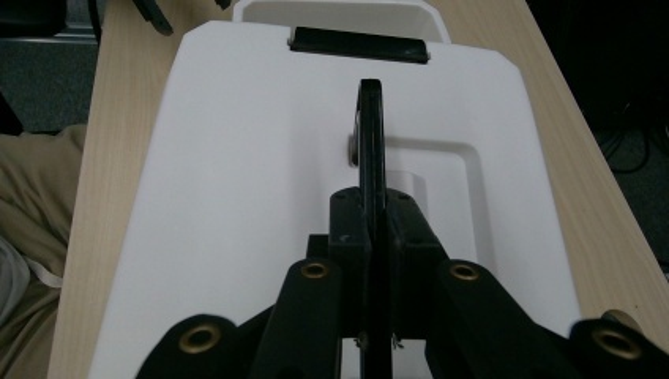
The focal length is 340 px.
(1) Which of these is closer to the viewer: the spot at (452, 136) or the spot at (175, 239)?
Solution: spot at (175, 239)
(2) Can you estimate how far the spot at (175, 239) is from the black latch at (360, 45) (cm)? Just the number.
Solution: 12.0
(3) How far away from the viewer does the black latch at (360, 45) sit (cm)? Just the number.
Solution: 16.5
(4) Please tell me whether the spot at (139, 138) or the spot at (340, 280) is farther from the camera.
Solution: spot at (139, 138)
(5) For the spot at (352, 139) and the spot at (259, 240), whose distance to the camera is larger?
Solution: spot at (352, 139)
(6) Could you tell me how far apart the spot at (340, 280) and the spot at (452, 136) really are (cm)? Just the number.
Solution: 11.0
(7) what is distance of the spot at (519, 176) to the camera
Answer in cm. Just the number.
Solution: 14.9
